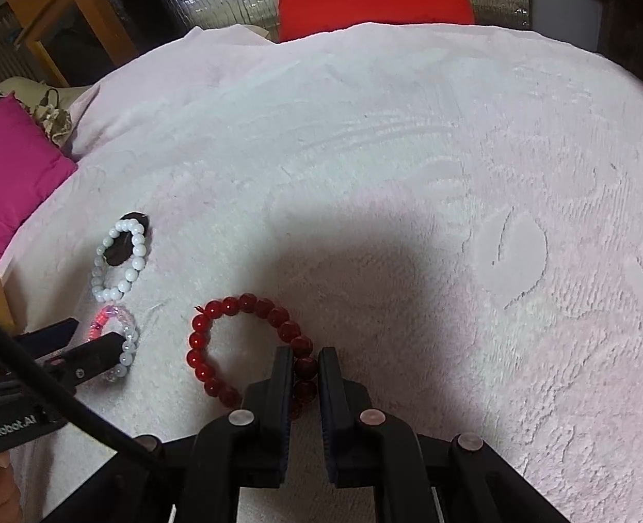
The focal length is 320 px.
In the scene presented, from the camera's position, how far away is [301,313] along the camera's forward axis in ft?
0.462

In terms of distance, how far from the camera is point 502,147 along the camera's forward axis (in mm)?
171

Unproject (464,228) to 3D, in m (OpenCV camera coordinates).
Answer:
(0.070, -0.016, 0.145)

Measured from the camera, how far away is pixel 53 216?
13.01 inches

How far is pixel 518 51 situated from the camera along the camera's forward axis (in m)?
0.265

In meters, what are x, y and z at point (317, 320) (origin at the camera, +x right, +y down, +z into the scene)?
(-0.002, 0.026, 0.137)

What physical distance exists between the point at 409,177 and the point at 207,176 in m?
0.149

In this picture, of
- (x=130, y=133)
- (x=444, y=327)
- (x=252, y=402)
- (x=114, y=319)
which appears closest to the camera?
(x=252, y=402)

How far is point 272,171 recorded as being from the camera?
0.205 metres

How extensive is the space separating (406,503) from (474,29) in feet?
1.758

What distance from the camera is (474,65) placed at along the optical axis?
24.8cm

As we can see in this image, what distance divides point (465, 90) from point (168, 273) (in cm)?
26.6

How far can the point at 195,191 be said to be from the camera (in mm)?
221

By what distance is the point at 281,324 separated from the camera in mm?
138

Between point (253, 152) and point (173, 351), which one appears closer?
point (173, 351)

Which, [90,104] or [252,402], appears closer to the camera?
[252,402]

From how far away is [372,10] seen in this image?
0.454 metres

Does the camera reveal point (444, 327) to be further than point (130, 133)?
No

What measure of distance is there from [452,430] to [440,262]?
0.073m

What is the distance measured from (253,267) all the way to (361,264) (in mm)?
56

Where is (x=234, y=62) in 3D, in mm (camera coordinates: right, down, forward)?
(-133, -318, 420)

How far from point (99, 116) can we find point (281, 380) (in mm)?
660

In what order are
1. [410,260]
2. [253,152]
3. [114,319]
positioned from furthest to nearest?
1. [253,152]
2. [114,319]
3. [410,260]
